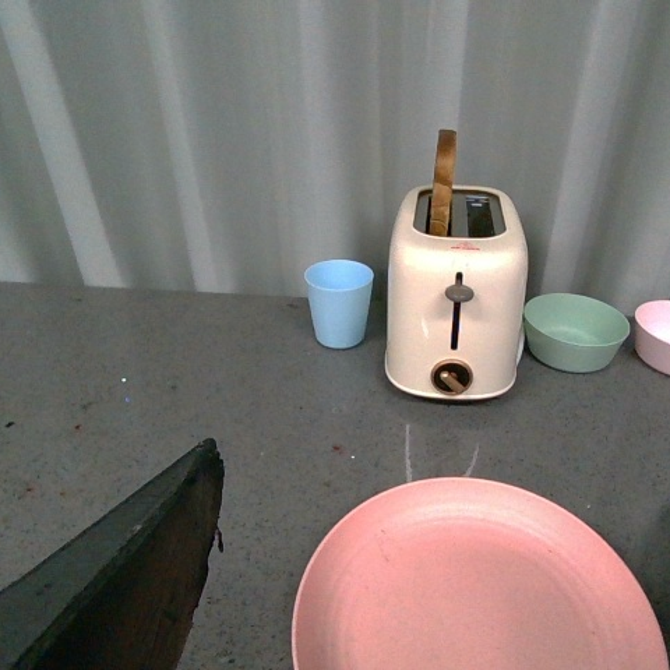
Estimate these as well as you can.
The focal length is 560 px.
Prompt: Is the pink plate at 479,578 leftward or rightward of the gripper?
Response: Right, as far as I can tell.

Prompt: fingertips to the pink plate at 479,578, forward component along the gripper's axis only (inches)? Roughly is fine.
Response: Approximately 7 in.

